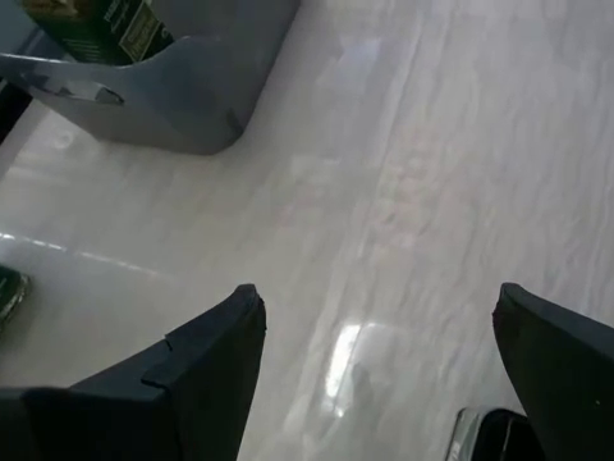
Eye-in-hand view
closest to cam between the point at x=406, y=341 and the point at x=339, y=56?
point at x=406, y=341
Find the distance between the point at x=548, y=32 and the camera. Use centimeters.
24.1
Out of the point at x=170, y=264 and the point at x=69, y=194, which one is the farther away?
point at x=69, y=194
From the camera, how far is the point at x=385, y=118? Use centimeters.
24.4
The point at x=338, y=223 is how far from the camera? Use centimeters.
22.3
